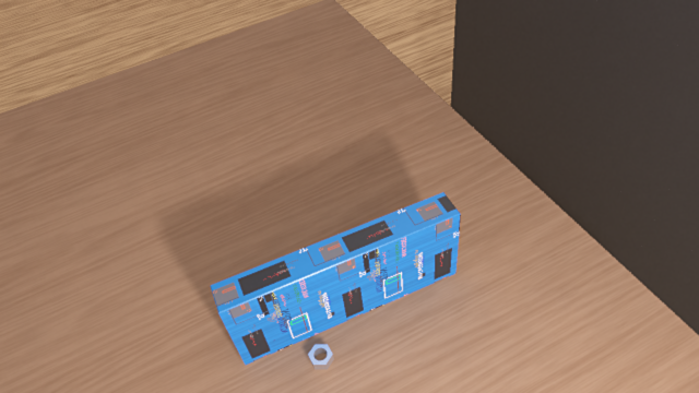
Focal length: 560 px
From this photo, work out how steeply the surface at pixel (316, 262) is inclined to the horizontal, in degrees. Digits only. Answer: 0
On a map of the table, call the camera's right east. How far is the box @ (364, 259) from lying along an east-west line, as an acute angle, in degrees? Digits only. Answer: 24
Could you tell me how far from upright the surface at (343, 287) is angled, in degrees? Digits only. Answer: 0
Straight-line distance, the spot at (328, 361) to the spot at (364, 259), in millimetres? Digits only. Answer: 100
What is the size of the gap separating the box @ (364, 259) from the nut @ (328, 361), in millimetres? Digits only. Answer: 14
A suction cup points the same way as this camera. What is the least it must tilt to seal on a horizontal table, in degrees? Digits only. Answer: 42
